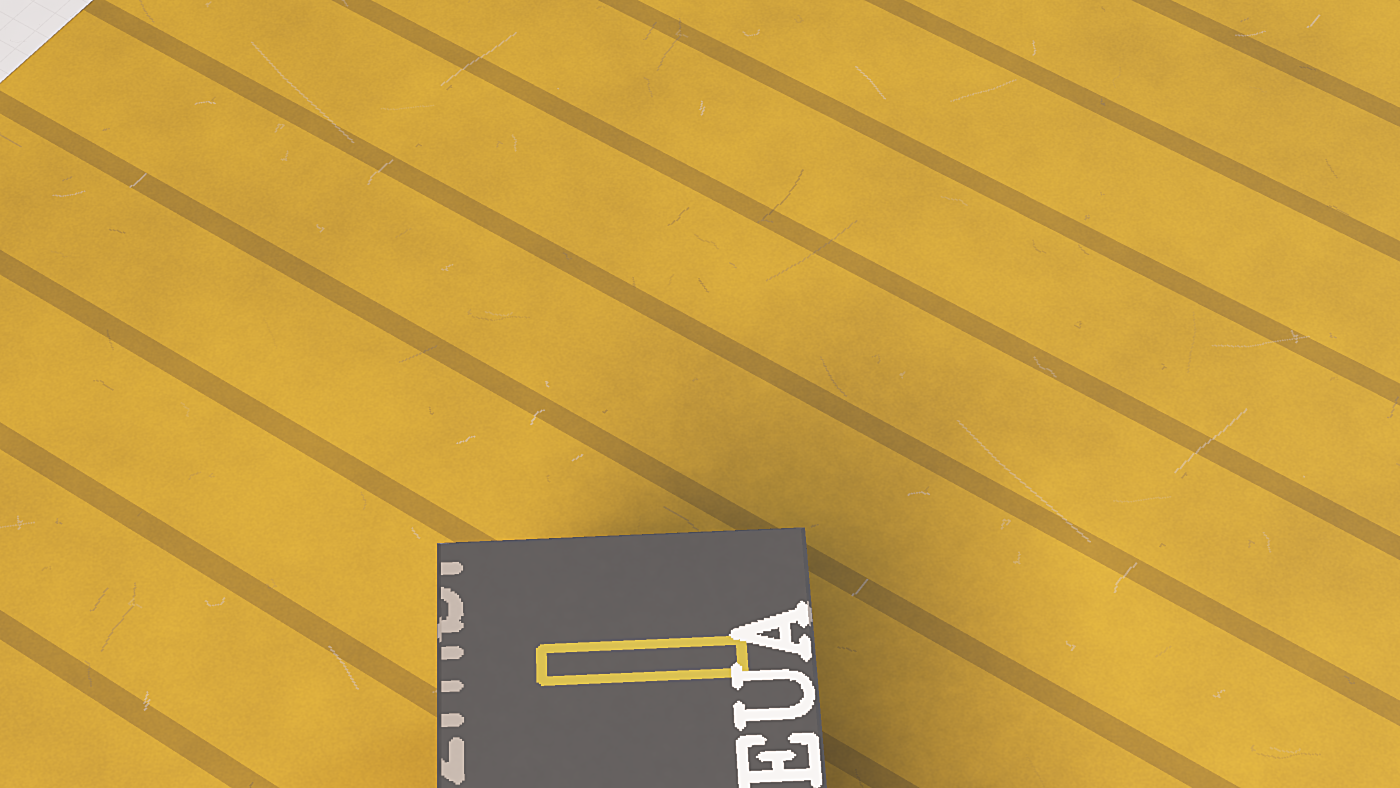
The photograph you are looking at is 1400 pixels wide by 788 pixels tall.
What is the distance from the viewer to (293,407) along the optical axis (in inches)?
31.30

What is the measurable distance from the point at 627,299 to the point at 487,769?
0.287m

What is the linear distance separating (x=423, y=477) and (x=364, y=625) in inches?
1.73

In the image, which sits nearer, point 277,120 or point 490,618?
point 490,618

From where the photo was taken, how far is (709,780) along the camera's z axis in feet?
1.775

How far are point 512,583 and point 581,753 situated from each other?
3.7 centimetres

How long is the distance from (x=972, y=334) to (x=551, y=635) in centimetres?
27.2

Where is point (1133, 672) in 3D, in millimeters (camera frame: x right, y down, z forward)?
(100, 64, 747)

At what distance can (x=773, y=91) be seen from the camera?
0.858 metres

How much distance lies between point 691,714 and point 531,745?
0.027 meters

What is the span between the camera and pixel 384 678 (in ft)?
2.452

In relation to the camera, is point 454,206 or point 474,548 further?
point 454,206

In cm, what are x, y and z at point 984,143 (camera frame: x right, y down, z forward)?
(7.4, -6.5, 84.6)

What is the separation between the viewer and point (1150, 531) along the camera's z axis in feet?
2.531

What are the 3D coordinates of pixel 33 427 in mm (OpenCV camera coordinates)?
(-162, 8, 792)

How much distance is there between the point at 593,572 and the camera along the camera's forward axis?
56.6 centimetres

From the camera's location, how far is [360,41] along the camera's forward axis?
87.0 cm

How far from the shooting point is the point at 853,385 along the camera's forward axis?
79.8 centimetres

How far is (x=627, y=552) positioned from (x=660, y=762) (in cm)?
4.3

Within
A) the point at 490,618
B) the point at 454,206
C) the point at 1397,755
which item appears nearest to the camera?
the point at 490,618

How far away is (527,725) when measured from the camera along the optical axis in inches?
21.56

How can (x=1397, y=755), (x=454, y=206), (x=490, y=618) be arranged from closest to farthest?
(x=490, y=618) < (x=1397, y=755) < (x=454, y=206)

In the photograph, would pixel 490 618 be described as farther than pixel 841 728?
No
